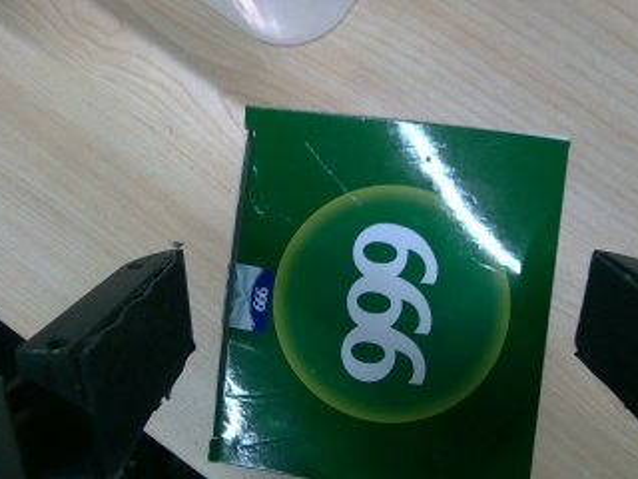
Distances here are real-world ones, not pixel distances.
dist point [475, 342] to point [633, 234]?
4.5 inches
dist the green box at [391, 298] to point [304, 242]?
0.9 inches
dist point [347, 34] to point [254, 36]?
1.5 inches
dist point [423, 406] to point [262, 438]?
1.5 inches
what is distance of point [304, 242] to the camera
4.0 inches
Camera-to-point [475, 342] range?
3.8 inches
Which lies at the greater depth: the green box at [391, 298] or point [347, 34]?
point [347, 34]
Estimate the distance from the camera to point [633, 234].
6.4 inches
